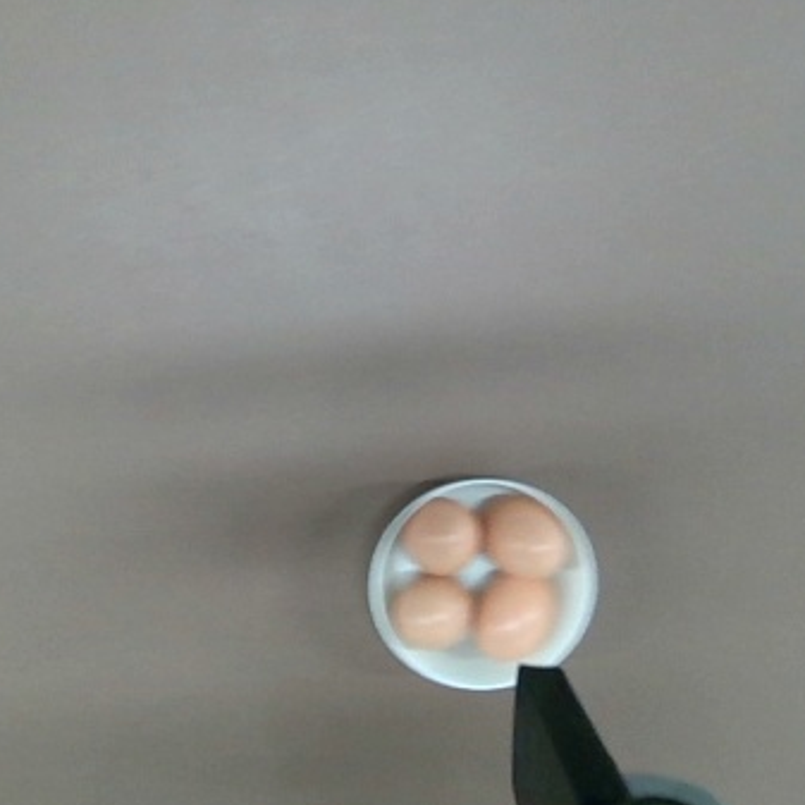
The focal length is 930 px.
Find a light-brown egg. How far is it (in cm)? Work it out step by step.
Position in the image: (440, 536)
Edge pixels: (417, 563), (469, 510)
Size in pixels = sqrt((469 - 417)^2 + (563 - 510)^2) = 74 px
Actual size: about 4.0 cm
Distance from the camera = focal length * actual size / size in pixels = 930 * 4.0 / 74 = 50.3 cm
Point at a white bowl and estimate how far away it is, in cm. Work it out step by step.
Position in the image: (462, 667)
Edge pixels: (369, 584), (595, 584)
Size in pixels = 595 - 369 = 226 px
Actual size: about 12.4 cm
Distance from the camera = focal length * actual size / size in pixels = 930 * 12.4 / 226 = 51.0 cm
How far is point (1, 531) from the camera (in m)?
0.551
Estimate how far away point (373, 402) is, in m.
0.538
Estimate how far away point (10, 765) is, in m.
0.566
